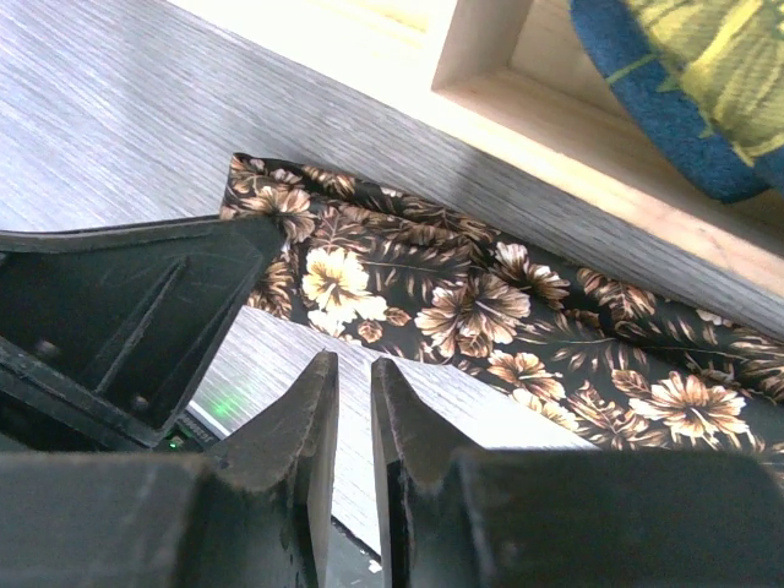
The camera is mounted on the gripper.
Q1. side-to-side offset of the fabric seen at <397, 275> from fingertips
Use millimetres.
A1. right by 14

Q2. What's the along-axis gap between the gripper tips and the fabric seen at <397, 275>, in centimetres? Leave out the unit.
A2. 2.9

